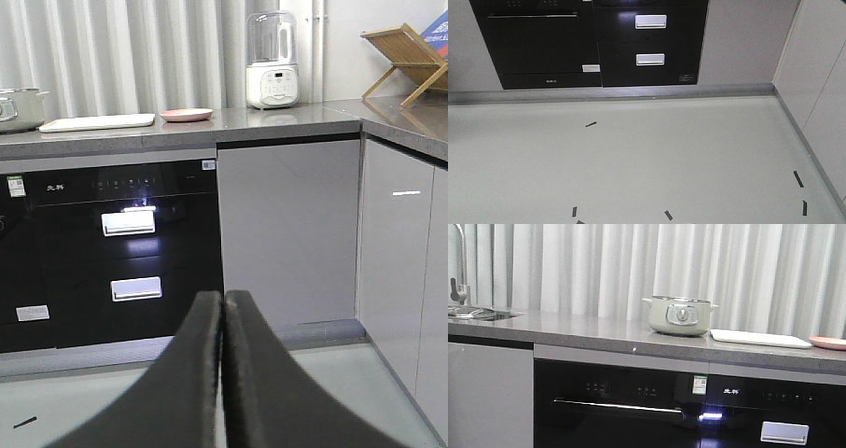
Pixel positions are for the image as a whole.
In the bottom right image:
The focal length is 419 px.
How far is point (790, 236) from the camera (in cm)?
194.8
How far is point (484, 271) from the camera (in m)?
1.93
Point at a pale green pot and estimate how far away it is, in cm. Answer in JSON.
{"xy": [680, 314], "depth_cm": 155.7}
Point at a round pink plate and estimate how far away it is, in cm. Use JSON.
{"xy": [835, 341], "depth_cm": 170.2}
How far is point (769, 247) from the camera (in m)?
1.93
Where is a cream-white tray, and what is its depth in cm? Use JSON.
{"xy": [760, 338], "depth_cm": 172.5}
